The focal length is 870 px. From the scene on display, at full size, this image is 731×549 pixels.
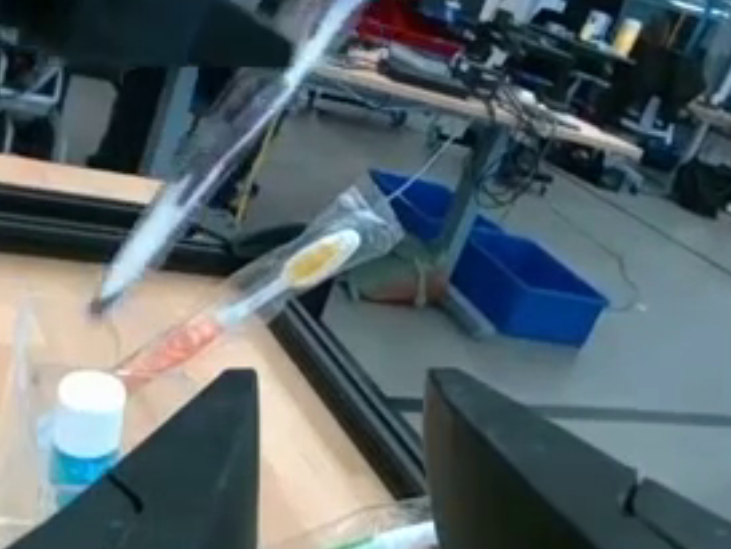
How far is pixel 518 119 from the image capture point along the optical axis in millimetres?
2741

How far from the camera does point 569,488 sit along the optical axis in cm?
7.5

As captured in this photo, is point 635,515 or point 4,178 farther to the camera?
point 4,178

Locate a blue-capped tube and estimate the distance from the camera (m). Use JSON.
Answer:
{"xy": [84, 421], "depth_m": 0.261}

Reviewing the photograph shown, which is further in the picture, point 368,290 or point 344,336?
point 368,290

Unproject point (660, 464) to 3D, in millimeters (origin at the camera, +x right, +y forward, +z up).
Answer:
(853, 2688, -558)

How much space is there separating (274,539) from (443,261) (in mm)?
2803

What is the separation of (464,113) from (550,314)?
0.951 metres

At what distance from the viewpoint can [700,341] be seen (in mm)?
3952

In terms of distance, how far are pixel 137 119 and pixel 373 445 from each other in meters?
2.264

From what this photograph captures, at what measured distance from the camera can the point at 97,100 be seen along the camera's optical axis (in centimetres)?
266.9

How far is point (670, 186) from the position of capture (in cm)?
599.5

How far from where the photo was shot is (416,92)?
255.4cm

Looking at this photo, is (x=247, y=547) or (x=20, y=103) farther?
(x=20, y=103)

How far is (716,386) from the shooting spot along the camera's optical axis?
137.61 inches

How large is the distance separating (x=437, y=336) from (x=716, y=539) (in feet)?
9.596

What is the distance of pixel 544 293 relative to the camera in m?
3.186

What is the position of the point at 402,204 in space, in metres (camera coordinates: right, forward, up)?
(0.128, 3.302, 0.264)
